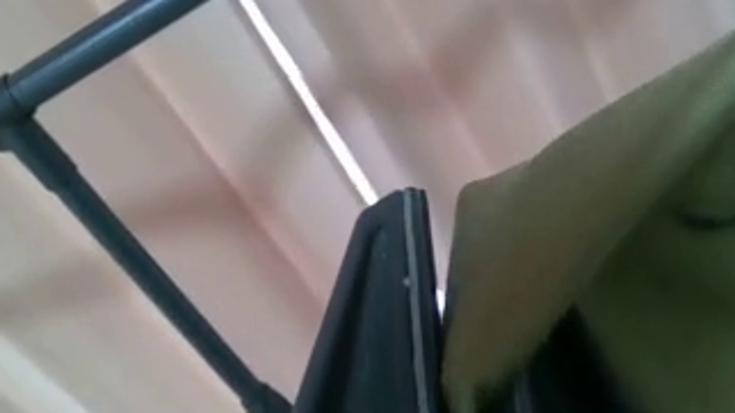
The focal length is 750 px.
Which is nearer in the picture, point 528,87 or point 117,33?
point 117,33

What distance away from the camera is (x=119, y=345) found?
809 mm

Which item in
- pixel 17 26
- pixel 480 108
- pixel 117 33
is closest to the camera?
pixel 117 33

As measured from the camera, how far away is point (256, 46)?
65.1cm

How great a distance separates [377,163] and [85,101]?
10.51 inches

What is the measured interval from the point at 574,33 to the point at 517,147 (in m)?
0.128

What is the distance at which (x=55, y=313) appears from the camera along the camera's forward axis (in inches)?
30.13

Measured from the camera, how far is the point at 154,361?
32.76 inches

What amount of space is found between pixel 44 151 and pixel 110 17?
0.286 feet

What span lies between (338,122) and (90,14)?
229 mm

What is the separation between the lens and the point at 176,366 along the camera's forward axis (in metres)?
0.847

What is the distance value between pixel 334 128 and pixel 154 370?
35.9 cm

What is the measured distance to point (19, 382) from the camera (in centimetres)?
78.9

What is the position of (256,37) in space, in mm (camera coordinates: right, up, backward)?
(-95, 143, -648)

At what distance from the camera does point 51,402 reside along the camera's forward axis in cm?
80.6

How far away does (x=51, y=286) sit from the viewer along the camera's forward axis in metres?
0.755

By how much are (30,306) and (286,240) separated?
0.265 meters

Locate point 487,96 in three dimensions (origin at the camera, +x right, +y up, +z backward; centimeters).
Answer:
(11.9, 11.0, -75.9)

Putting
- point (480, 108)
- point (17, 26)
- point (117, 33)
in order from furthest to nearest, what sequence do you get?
point (480, 108)
point (17, 26)
point (117, 33)

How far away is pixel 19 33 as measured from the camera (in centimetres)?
63.1

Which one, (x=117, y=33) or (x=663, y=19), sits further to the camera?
(x=663, y=19)

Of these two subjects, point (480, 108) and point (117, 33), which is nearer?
point (117, 33)

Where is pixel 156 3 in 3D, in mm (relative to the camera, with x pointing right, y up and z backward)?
(-111, 106, -399)
